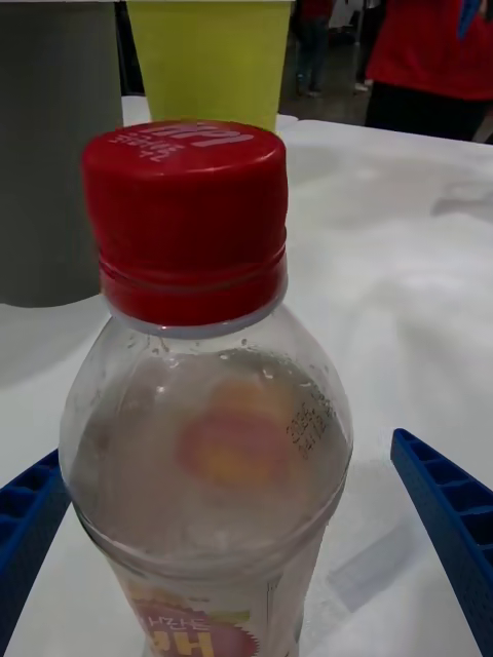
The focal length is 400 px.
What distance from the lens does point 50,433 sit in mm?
270

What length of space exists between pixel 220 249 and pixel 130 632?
0.674ft

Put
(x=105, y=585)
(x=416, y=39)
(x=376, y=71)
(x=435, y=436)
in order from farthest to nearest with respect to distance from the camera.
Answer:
(x=376, y=71), (x=416, y=39), (x=435, y=436), (x=105, y=585)

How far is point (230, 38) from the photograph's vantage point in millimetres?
435

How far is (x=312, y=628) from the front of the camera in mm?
188

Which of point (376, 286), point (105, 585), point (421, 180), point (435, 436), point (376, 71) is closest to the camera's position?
point (105, 585)

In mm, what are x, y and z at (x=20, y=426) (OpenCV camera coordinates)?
(-154, 66, 275)

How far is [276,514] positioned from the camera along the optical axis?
75 mm

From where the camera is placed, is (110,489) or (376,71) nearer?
(110,489)

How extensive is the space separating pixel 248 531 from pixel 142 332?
0.041 m

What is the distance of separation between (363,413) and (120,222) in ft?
0.863

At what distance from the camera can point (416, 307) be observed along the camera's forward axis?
38.3 cm

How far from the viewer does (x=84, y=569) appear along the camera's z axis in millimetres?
206

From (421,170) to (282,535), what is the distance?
2.457ft

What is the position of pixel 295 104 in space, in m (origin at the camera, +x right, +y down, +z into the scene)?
(0.442, -1.991, 3.523)

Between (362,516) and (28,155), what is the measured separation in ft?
1.082

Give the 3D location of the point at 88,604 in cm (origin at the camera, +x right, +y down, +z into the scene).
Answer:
(-7.6, 13.3, 19.4)

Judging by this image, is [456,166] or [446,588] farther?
[456,166]

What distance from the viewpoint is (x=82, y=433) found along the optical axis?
0.080m

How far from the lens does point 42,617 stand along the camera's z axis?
0.623ft

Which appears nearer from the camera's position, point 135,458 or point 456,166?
point 135,458

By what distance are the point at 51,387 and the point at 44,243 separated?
0.124m

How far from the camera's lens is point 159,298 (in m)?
0.060
